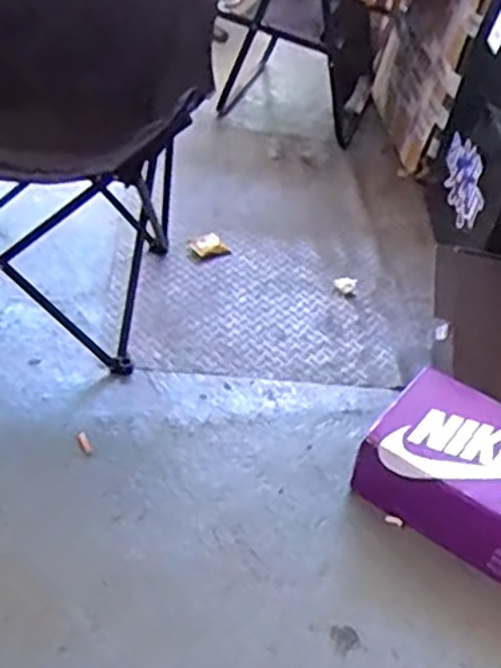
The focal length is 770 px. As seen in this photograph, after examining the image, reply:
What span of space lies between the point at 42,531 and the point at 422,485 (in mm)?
544

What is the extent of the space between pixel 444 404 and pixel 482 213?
51.7cm

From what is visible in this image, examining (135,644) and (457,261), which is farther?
(457,261)

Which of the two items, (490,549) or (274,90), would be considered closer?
(490,549)

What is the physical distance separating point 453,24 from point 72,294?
1120mm

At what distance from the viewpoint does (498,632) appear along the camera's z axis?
40.63 inches

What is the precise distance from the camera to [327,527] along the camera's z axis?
1.13 metres

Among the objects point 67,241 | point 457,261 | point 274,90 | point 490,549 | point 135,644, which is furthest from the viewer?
point 274,90

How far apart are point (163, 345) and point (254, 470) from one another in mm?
324

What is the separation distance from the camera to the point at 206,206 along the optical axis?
1770mm

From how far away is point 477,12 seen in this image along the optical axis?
5.738 ft

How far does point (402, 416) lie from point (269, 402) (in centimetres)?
25.8

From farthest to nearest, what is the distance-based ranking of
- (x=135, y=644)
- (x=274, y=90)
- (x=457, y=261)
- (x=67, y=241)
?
(x=274, y=90), (x=67, y=241), (x=457, y=261), (x=135, y=644)

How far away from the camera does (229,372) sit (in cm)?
137.0

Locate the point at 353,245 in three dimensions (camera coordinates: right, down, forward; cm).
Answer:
(22.8, -19.4, 171.5)

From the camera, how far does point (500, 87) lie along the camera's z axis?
155.2cm

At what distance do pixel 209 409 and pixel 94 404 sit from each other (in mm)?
191

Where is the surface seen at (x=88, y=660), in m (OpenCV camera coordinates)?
(-0.200, 0.404, 0.926)

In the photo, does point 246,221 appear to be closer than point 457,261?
No

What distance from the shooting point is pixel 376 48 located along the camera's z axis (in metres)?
2.31

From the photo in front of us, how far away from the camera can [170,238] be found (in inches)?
65.12

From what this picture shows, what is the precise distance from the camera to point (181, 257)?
5.337ft

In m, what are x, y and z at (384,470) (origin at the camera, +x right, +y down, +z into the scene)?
(0.199, 0.205, 1.130)
